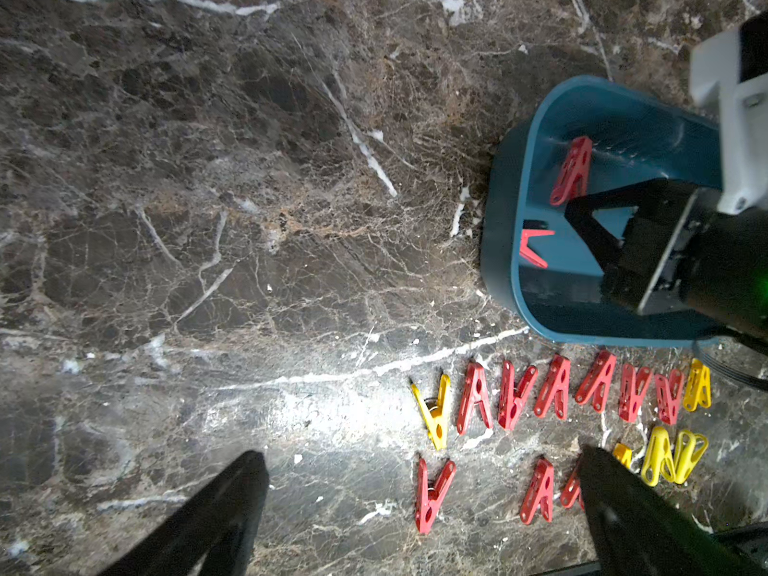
The lateral and vertical move bringing the gripper in line with the red clothespin at (431, 497) is 1 centimeter to the right and 18 centimeters down.
Along the tool axis, the red clothespin at (431, 497) sits beyond the tool tip by 10 centimeters.
